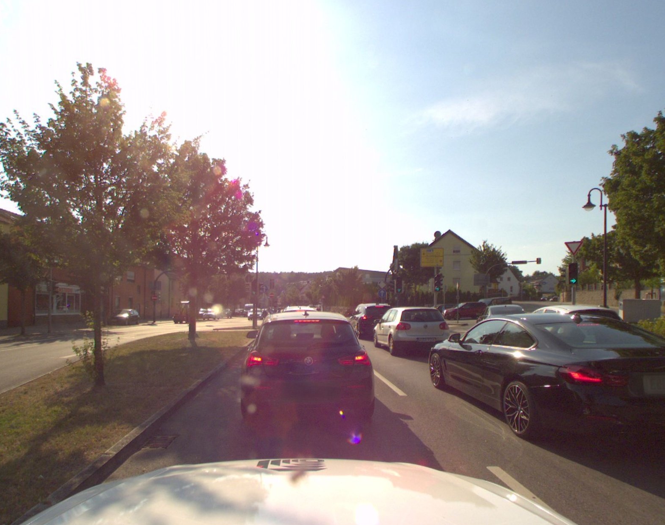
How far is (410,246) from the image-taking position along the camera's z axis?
185ft

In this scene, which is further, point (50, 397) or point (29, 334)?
point (29, 334)

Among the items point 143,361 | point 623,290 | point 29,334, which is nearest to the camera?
point 143,361

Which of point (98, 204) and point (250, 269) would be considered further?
point (250, 269)

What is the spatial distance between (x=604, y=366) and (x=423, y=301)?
54696 millimetres

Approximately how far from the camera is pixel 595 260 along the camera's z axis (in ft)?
88.8

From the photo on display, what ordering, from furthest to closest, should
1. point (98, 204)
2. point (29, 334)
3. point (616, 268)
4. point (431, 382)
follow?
point (616, 268)
point (29, 334)
point (431, 382)
point (98, 204)

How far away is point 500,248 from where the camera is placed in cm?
6098

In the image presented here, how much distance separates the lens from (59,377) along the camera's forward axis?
7555 mm

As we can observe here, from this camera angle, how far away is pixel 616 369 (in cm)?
419

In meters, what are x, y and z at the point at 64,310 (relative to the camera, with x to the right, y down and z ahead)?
(-23.30, 4.02, 32.92)

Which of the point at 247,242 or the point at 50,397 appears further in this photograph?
the point at 247,242

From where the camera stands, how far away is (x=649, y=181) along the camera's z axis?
46.3ft

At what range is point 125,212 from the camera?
6421mm

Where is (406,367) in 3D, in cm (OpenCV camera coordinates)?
(172, 252, 1004)

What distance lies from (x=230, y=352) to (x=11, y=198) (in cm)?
781

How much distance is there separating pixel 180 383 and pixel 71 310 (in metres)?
34.8

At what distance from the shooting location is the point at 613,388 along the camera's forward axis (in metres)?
4.14

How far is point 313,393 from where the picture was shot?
4.88 metres

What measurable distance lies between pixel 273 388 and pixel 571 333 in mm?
4106

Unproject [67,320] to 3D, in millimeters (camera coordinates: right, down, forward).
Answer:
(-23214, 4933, 33111)

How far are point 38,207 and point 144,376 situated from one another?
3700 millimetres

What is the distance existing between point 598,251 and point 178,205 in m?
27.3
